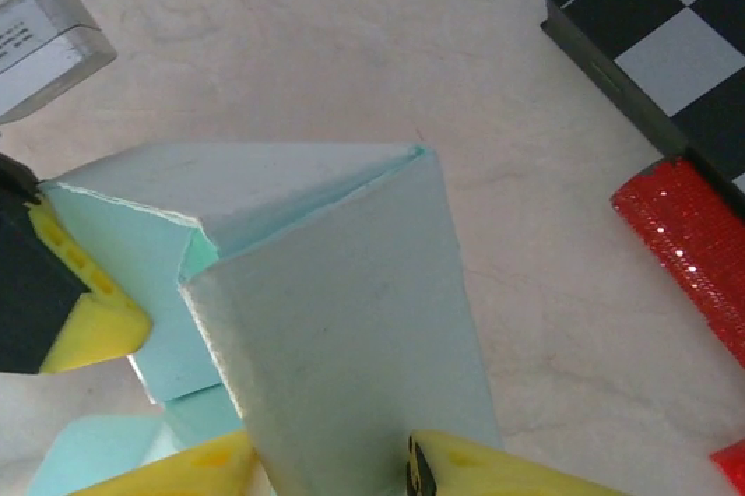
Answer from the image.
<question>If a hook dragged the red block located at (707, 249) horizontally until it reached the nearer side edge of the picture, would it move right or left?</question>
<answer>right</answer>
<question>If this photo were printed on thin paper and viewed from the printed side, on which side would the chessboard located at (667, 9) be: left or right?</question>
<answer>right</answer>
